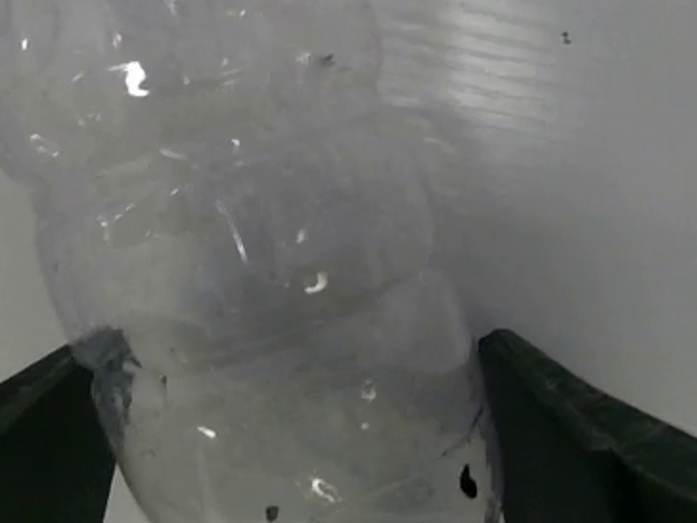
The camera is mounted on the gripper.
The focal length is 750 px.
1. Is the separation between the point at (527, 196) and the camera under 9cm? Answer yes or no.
No
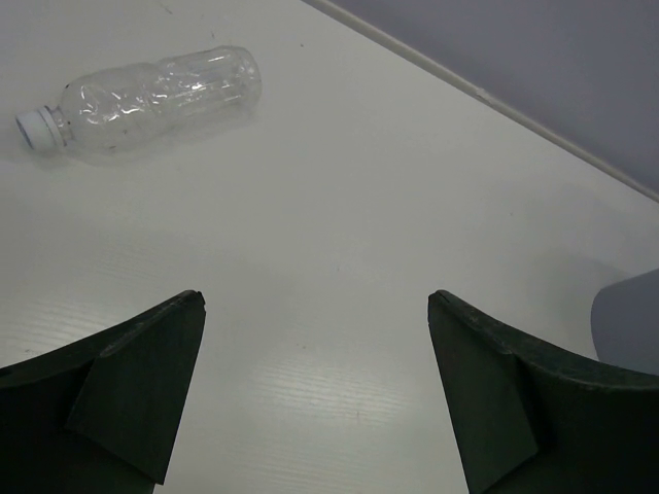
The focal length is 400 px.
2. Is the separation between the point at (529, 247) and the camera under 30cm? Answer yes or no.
No
